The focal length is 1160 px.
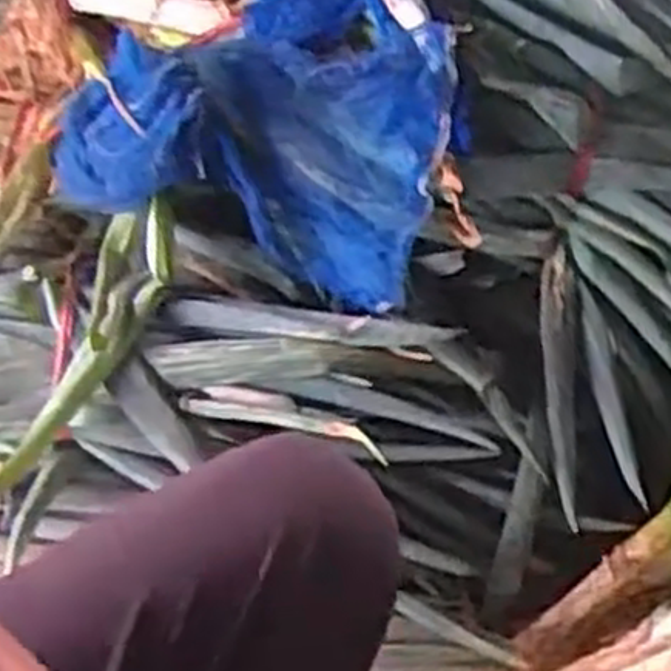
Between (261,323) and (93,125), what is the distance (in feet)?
0.647

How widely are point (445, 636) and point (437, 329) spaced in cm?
21.9

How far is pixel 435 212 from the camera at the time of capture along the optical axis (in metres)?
0.899

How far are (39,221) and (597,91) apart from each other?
46.8 centimetres

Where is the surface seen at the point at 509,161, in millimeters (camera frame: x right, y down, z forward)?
(139, -139, 917)

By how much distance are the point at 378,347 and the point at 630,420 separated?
0.278m

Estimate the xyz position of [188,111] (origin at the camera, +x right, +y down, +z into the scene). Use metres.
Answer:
(-0.110, -0.168, 0.867)

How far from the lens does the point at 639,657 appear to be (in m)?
0.822

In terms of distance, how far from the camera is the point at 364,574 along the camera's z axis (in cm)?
57.4

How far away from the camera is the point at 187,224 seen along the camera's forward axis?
3.079ft

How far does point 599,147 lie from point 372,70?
204 mm

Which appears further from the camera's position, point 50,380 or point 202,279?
point 202,279

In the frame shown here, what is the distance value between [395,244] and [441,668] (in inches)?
12.31

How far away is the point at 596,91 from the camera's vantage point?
93.3 centimetres

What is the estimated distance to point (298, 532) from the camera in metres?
0.575

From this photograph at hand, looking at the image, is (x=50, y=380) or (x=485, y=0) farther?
(x=485, y=0)

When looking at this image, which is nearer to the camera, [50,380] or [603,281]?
[50,380]

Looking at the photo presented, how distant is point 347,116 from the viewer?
0.890 meters

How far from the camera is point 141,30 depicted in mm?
958

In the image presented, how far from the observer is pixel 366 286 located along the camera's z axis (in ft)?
3.023

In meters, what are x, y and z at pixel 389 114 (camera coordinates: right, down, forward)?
(0.041, -0.169, 0.881)
